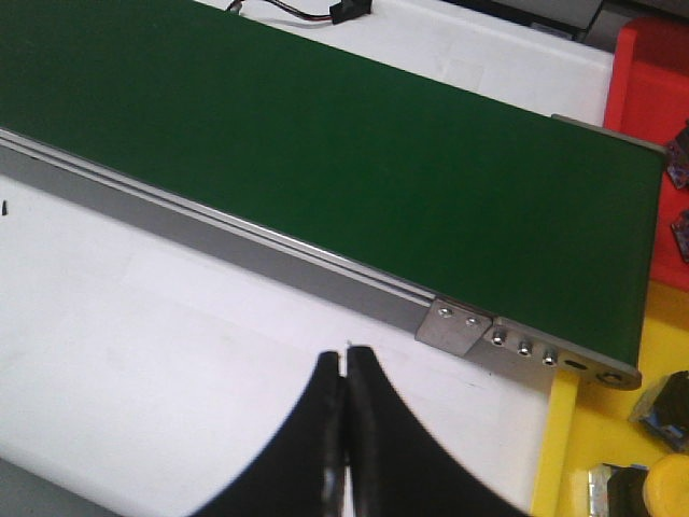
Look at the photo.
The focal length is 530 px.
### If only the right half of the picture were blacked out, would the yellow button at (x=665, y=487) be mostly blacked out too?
yes

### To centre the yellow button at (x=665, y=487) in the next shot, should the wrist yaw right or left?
right

